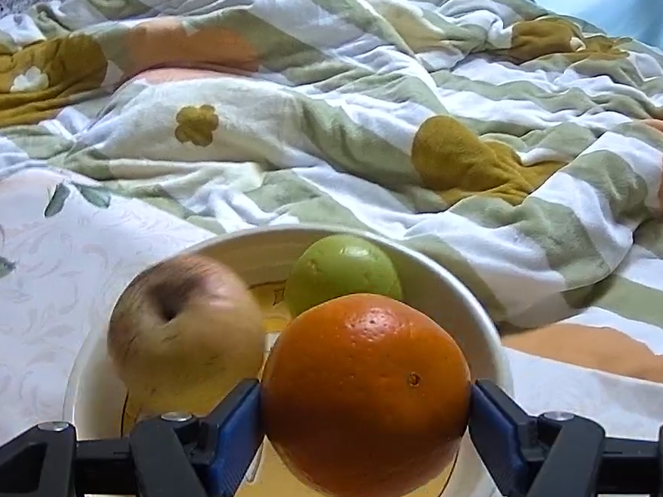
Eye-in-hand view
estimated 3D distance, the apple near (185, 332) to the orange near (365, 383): 11.7 cm
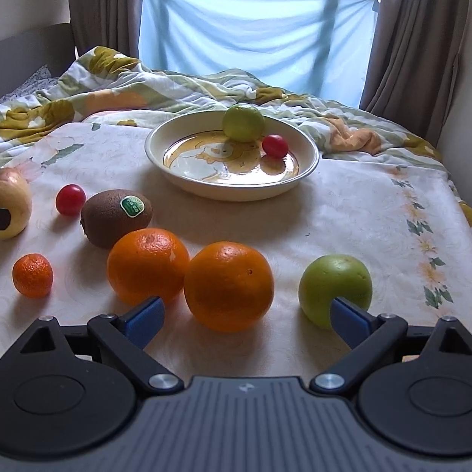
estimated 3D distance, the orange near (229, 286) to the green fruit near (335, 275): 6.7 cm
